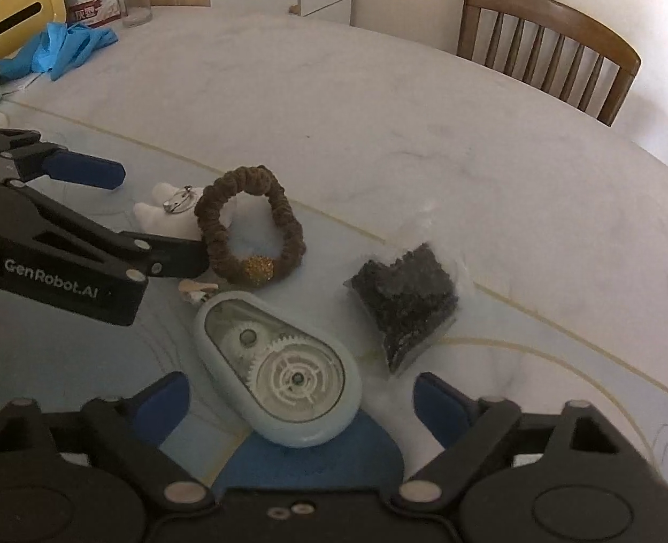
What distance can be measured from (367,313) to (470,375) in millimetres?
59

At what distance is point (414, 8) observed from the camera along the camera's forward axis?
2.962 feet

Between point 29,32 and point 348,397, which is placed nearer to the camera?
point 348,397

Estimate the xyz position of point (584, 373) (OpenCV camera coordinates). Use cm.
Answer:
(13.6, 5.3, 17.8)

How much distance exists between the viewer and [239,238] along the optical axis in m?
0.215

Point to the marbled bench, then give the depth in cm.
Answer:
(419,132), 28.8 cm

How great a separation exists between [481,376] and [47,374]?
0.706 ft

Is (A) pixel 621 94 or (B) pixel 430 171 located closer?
(B) pixel 430 171

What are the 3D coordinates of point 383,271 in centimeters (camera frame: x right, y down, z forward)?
(2.2, 0.0, 17.7)

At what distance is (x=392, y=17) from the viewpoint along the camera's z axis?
37.56 inches

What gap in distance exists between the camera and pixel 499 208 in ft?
0.801

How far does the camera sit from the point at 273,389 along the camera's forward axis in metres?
0.152

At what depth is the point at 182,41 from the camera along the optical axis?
397 millimetres

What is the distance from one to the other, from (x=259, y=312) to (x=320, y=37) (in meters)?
0.364

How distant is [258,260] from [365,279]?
0.053 metres

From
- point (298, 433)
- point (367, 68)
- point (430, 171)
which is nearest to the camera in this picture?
point (298, 433)

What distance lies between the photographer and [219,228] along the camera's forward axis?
17.9 cm

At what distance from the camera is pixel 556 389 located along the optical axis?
0.567ft
